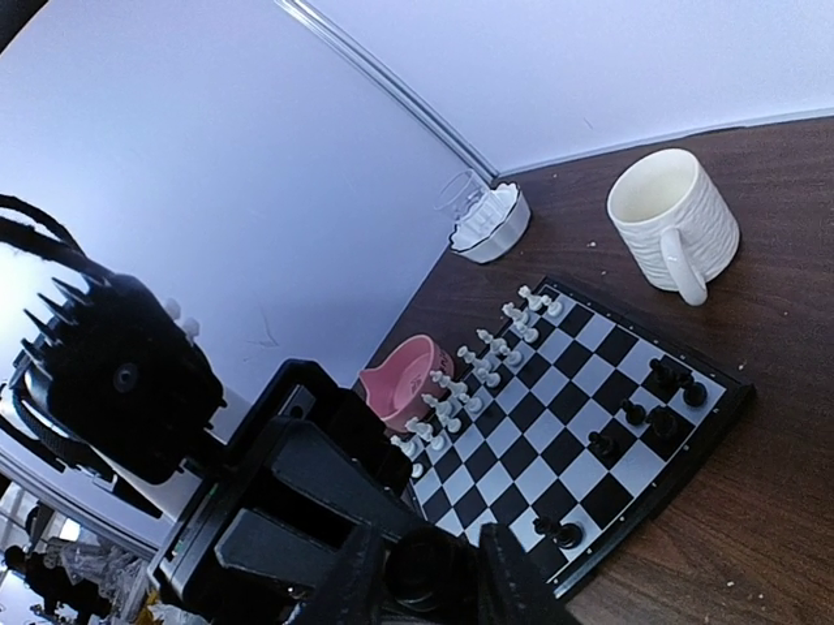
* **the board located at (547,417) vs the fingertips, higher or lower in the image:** higher
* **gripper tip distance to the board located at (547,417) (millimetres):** 291
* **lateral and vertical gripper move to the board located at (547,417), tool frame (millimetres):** 104 right; 143 down
